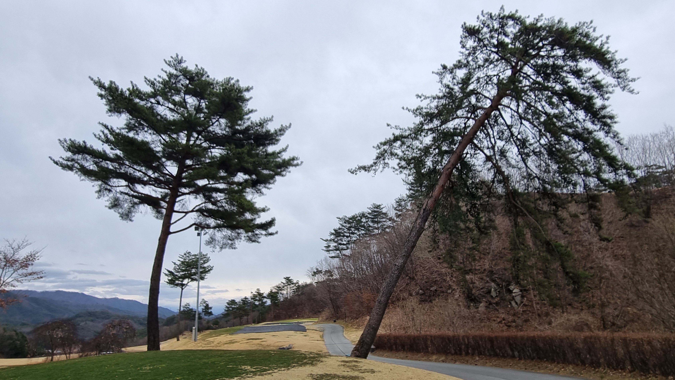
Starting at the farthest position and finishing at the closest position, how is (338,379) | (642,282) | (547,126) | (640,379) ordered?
1. (642,282)
2. (547,126)
3. (640,379)
4. (338,379)

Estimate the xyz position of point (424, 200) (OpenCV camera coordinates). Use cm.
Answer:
(338, 39, 1346)

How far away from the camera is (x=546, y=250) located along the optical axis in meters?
11.1

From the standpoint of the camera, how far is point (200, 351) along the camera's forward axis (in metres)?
12.2

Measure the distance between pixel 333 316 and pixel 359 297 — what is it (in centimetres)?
1174

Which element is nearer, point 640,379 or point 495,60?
point 640,379

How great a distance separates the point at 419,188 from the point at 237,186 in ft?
27.2

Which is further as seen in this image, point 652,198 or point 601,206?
point 652,198

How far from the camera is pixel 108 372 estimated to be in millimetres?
7691

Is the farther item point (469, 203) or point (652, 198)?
point (652, 198)

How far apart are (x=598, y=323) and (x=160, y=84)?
80.0 ft

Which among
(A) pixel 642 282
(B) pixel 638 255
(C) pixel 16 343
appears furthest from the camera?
(C) pixel 16 343

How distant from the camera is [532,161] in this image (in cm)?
1226

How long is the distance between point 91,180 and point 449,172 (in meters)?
15.2

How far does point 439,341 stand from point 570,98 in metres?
11.3

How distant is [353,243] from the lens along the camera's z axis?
52875 mm

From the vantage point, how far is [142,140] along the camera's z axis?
1461 centimetres

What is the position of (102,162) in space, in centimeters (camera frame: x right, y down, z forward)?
(-1043, -121, 1540)

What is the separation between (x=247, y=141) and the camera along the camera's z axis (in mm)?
17641

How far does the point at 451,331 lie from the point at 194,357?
1317cm

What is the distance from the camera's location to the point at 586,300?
35.8ft

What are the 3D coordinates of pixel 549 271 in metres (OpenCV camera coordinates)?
(6.70, 2.59, 10.98)

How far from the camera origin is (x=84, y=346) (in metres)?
22.8
